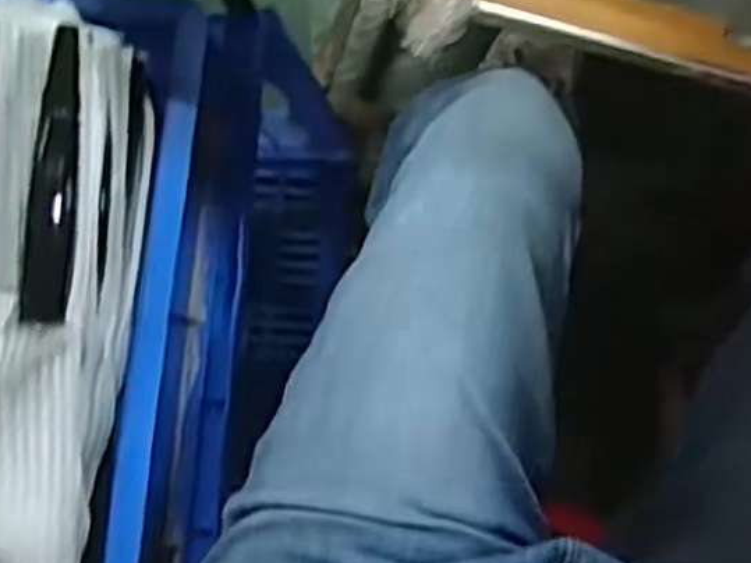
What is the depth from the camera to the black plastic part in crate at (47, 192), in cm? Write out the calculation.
Edge pixels: (71, 26), (40, 326)
Actual size parallel to the image plane ≈ 17.9 cm
Size in pixels = √((71 - 40)² + (326 - 26)²) = 302 px
Focal length ≈ 930 px
Distance = focal length × actual size / size in pixels = 930 × 17.9 / 302 = 55.1 cm
